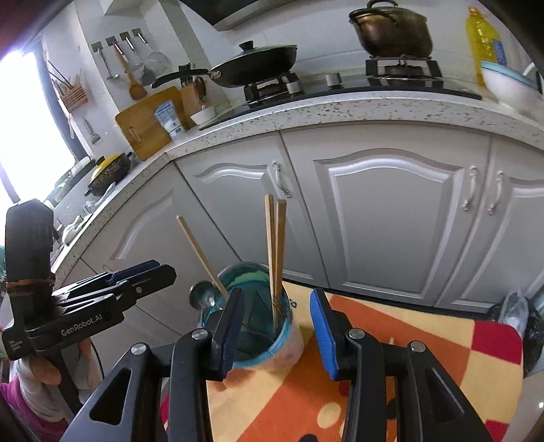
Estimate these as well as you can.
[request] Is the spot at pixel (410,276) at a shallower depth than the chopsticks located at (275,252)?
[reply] nope
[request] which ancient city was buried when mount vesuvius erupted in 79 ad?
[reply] the roman city of pompeii was buried by the eruption.
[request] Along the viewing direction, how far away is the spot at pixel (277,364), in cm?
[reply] around 22.7 centimetres
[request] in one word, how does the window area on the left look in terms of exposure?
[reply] overexposed
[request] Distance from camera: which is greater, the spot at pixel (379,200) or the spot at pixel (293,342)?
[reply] the spot at pixel (379,200)
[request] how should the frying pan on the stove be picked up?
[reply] grip it firmly by its long handle and keep it level so the lid doesn't slide off.
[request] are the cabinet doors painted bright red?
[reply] no, the cabinet doors are a pale grey or white.
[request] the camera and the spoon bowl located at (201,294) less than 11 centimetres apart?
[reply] nope
